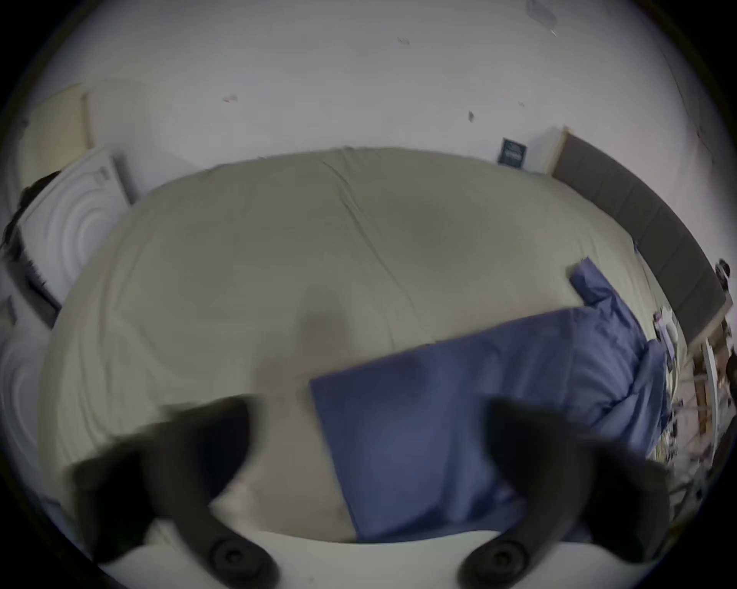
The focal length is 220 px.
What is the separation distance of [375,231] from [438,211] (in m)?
0.13

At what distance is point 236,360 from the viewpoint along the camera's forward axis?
6.82 inches

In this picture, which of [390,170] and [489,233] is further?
[390,170]

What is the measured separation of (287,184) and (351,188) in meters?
0.14

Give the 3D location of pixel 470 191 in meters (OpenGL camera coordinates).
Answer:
(0.229, 0.235, -0.426)

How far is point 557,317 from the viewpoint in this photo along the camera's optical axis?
220 millimetres

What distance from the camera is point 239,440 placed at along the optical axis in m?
0.06

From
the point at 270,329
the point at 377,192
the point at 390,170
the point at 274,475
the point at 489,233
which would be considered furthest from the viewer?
the point at 390,170

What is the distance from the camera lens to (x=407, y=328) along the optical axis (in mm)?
207

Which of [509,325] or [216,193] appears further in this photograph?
[216,193]

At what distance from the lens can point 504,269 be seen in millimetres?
272

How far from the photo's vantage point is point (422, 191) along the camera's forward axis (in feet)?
1.30

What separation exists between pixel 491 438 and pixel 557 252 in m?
0.44

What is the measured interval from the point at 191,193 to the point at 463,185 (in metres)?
0.67

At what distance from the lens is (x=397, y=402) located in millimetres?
157

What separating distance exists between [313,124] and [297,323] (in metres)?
0.81

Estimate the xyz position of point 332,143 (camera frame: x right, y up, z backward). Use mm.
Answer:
(-141, 590, -708)

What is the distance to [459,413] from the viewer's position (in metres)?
0.15

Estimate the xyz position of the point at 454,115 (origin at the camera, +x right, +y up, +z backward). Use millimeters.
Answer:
(357, 751, -663)

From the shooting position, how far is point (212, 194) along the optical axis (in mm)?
372

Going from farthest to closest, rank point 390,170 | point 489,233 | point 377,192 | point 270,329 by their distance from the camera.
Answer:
point 390,170, point 377,192, point 489,233, point 270,329

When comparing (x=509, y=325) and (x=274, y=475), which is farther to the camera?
(x=509, y=325)

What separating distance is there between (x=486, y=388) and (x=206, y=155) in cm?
110.1
